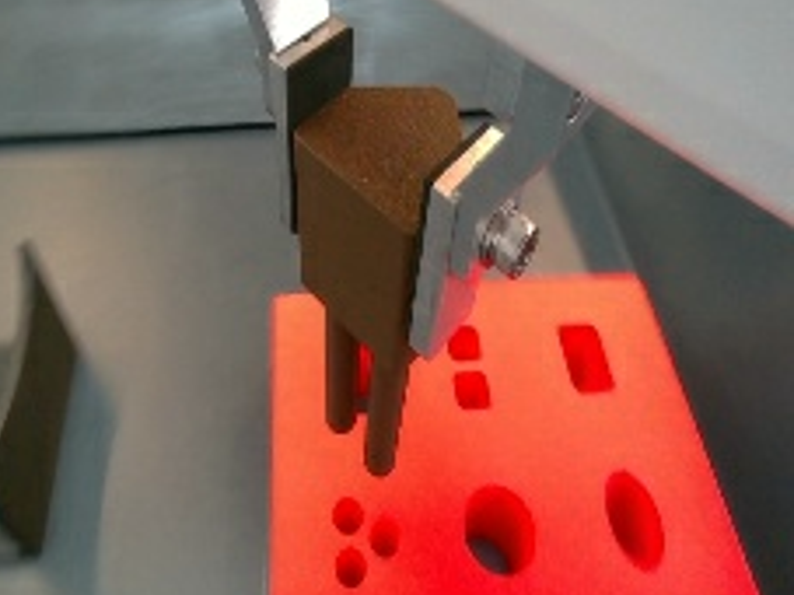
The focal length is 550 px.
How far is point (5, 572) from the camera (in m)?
0.314
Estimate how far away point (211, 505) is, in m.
0.331
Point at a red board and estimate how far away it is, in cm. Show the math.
Pixel: (550, 551)
Edge pixels: (274, 544), (736, 544)
Size in the image = 736 − 274 = 462 px
Actual size ≈ 22.5 cm
Depth = focal length × actual size / size in the image = 550 × 22.5 / 462 = 26.8 cm
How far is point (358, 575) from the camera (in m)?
0.275
